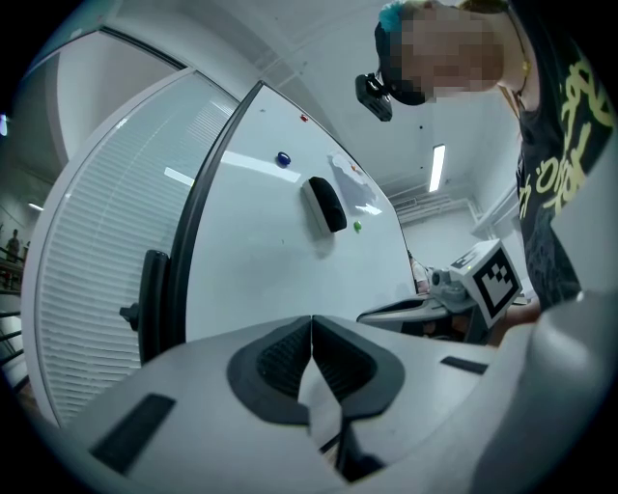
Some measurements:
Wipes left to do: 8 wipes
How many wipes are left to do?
There are 8 wipes left to do.
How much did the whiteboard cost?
I can't tell the whiteboard's price from the photo.
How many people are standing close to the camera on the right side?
There is one person close by on the right.
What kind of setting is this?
An indoor room with a whiteboard
Out of point column 258, row 149 and point column 284, row 310, which one is the farther away?
point column 258, row 149
